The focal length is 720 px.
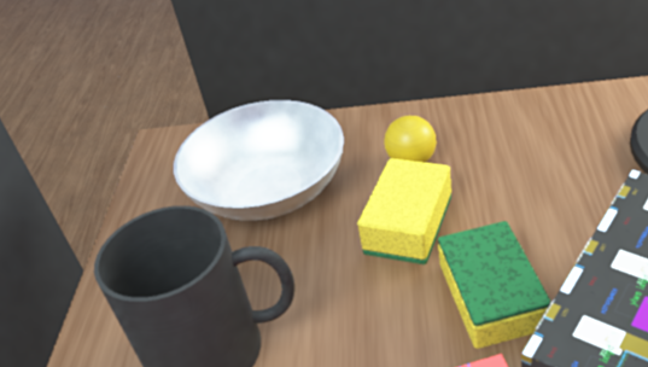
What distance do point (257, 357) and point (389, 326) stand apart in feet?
0.337

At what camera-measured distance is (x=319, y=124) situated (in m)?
0.714

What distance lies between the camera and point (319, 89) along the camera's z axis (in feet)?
3.615

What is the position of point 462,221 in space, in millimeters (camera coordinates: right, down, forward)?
(123, 34, 629)

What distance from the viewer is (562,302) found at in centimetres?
45.7

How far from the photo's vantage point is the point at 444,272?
0.579m

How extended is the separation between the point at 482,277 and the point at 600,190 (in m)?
0.173

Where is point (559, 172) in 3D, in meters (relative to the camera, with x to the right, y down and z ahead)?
(0.220, -0.011, 0.657)

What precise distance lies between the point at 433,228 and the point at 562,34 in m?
0.553

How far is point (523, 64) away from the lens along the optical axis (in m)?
1.058

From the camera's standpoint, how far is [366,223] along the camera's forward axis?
0.592m

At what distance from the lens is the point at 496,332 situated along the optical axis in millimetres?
517

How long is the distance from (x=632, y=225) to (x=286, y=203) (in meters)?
0.281

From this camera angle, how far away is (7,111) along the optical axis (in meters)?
2.525

